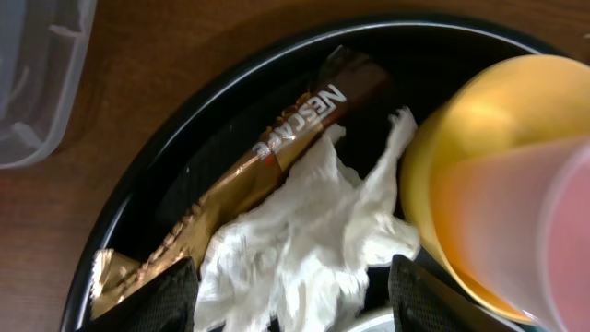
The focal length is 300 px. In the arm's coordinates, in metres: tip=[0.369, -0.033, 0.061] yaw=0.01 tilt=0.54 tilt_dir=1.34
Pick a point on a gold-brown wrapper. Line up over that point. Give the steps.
Gold-brown wrapper: pixel (355, 77)
Going straight down, the gripper lands at: (283, 250)
Gap right in the picture ≈ 0.035 m
Gap up in the picture ≈ 0.081 m
Picture right, in the arm's axes = (cos(yaw), sin(yaw)) = (cos(0.01), sin(0.01)) = (1.000, 0.010)
Picture up, in the arm's axes = (-sin(yaw), cos(yaw)) = (-0.010, 1.000)
Move = gap right × picture right + gap up × picture up = 0.035 × (1.000, 0.010) + 0.081 × (-0.010, 1.000) = (0.034, 0.081) m
New position = tip + move = (0.369, -0.033) + (0.034, 0.081) = (0.403, 0.048) m
Length of the move = √(0.034² + 0.081²) = 0.088 m
Lined up to begin with (within 0.02 m)? 0.088 ≥ 0.02, so no
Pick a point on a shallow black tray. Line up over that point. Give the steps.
Shallow black tray: pixel (433, 49)
Going straight down, the gripper lands at: (283, 250)
Gap right in the picture ≈ 0.091 m
Gap up in the picture ≈ 0.109 m
Picture right, in the arm's axes = (cos(yaw), sin(yaw)) = (cos(0.01), sin(0.01)) = (1.000, 0.010)
Picture up, in the arm's axes = (-sin(yaw), cos(yaw)) = (-0.010, 1.000)
Move = gap right × picture right + gap up × picture up = 0.091 × (1.000, 0.010) + 0.109 × (-0.010, 1.000) = (0.090, 0.110) m
New position = tip + move = (0.369, -0.033) + (0.090, 0.110) = (0.459, 0.077) m
Length of the move = √(0.090² + 0.110²) = 0.142 m
Lined up to begin with (within 0.02 m)? 0.142 ≥ 0.02, so no
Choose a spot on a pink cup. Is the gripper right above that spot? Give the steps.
Pink cup: pixel (511, 196)
Going straight down, the gripper lands at: (283, 250)
Gap right in the picture ≈ 0.072 m
Gap up in the picture ≈ 0.024 m
Picture right, in the arm's axes = (cos(yaw), sin(yaw)) = (cos(0.01), sin(0.01)) = (1.000, 0.010)
Picture up, in the arm's axes = (-sin(yaw), cos(yaw)) = (-0.010, 1.000)
Move = gap right × picture right + gap up × picture up = 0.072 × (1.000, 0.010) + 0.024 × (-0.010, 1.000) = (0.072, 0.025) m
New position = tip + move = (0.369, -0.033) + (0.072, 0.025) = (0.441, -0.008) m
Length of the move = √(0.072² + 0.025²) = 0.076 m
Lined up (within 0.02 m)? 0.076 ≥ 0.02, so no
